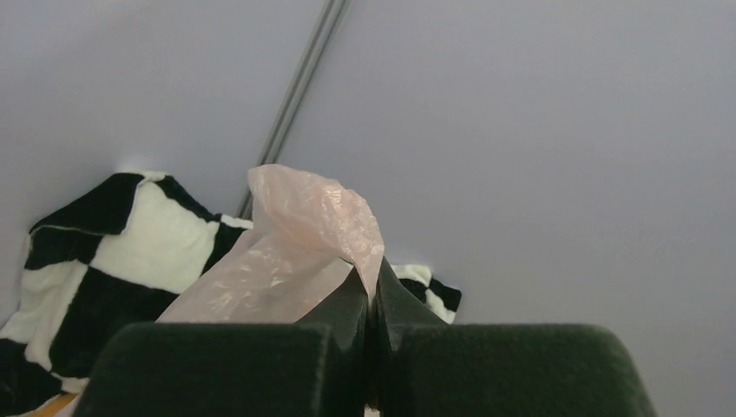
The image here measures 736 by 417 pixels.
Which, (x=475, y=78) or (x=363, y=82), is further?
(x=363, y=82)

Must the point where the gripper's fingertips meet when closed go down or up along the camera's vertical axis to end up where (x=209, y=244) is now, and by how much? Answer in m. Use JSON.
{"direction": "down", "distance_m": 0.033}

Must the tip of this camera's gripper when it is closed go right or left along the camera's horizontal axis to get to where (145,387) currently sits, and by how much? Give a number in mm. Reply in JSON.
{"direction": "left", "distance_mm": 18}

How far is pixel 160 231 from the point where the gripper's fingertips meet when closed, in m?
0.522

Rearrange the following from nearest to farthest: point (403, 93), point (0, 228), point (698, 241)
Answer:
point (0, 228), point (698, 241), point (403, 93)

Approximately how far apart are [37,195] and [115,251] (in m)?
0.117

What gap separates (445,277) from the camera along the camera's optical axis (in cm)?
72.1

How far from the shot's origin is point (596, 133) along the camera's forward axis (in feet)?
1.857

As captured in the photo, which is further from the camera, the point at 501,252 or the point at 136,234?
the point at 501,252

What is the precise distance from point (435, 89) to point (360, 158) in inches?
7.71

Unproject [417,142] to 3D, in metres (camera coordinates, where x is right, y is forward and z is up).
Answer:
(0.080, 0.691, 0.130)

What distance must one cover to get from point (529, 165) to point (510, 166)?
1.18 inches

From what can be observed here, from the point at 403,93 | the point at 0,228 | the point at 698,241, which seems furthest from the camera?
the point at 403,93

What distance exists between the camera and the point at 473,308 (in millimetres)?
708

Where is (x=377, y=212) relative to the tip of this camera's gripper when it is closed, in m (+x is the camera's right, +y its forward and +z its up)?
(0.006, 0.607, 0.019)

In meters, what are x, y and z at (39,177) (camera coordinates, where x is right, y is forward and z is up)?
(-0.437, 0.482, 0.045)

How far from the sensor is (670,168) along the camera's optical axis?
1.753ft

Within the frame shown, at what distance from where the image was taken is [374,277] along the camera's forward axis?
11.2cm

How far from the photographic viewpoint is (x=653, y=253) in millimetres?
562

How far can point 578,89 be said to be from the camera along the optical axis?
565mm

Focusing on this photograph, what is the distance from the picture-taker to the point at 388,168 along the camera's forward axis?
2.382ft

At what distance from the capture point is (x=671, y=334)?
22.58 inches

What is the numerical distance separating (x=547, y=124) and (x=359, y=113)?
1.104 feet

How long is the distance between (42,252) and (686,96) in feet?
3.045

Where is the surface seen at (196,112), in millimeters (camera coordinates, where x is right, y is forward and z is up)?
(-296, 619, 166)

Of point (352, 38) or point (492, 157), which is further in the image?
point (352, 38)

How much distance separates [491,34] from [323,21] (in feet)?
1.013
